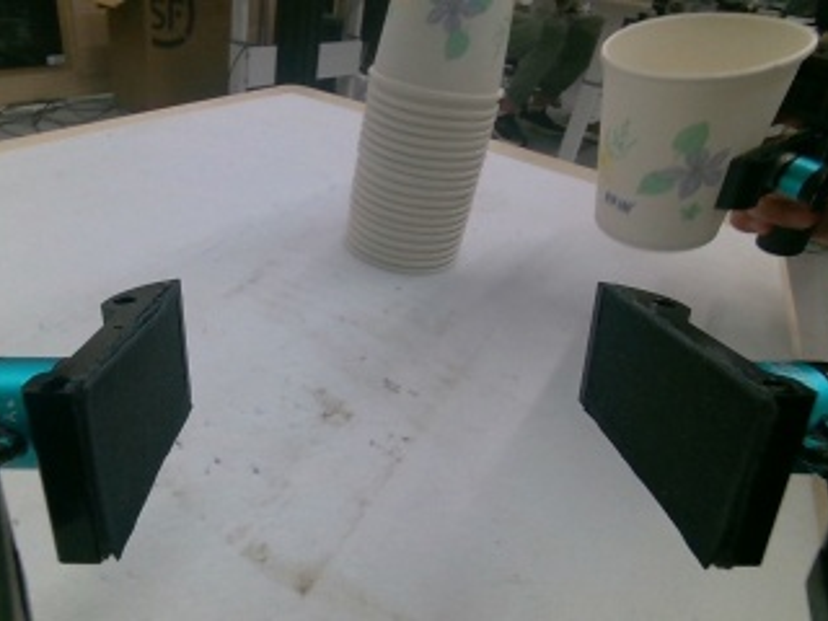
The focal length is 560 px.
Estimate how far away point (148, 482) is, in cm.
8.7
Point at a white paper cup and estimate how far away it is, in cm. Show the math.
Pixel: (443, 37)
Edges: (379, 46), (505, 46)
Size in pixels = 505 - 379 = 126 px
Physical size ~ 6.3 cm
Depth = focal length * physical size / size in pixels = 560 * 6.3 / 126 = 28.0 cm
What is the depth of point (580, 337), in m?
0.297
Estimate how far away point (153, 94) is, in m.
2.397
